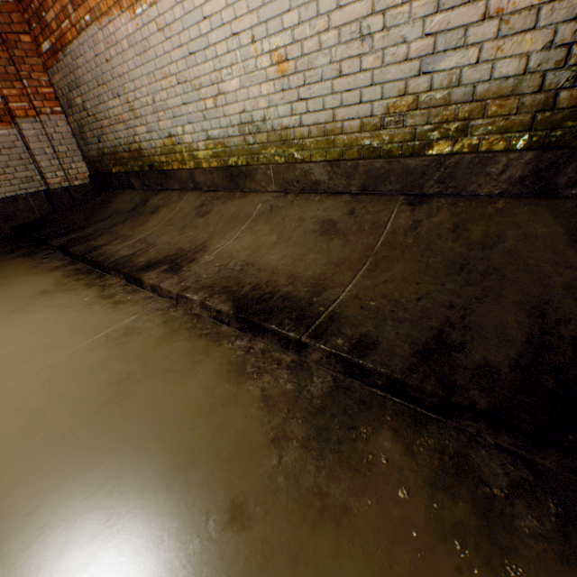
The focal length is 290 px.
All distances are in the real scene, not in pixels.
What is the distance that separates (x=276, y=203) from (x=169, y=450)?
208 cm

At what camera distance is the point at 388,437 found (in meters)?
1.01

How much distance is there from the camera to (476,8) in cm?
154

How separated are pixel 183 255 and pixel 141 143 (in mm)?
2558

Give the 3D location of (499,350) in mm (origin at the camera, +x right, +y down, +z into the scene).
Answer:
(813, 239, 1114)

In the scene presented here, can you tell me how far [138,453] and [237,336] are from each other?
0.71 metres

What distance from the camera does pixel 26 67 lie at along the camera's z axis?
14.5 feet

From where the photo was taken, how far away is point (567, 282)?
1.29 metres

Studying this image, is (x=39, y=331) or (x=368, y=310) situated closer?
(x=368, y=310)

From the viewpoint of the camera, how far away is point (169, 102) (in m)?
3.28

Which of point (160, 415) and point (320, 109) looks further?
point (320, 109)

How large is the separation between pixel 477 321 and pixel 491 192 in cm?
99

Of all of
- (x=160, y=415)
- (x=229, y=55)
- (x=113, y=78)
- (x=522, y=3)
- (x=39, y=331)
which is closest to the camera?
(x=160, y=415)

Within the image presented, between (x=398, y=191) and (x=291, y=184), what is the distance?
38.6 inches

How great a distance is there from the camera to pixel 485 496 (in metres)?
0.83

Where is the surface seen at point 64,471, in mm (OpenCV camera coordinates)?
(-819, 667, 1055)

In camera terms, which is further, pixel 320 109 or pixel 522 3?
pixel 320 109

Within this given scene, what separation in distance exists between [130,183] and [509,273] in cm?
494

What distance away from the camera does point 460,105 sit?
1757 mm

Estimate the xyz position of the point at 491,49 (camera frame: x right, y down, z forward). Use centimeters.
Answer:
(111, -130, 157)

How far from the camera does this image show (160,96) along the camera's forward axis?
131 inches

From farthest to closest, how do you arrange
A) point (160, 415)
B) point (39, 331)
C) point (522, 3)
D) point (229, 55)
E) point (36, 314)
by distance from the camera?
1. point (229, 55)
2. point (36, 314)
3. point (39, 331)
4. point (522, 3)
5. point (160, 415)

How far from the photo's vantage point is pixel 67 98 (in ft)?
15.4
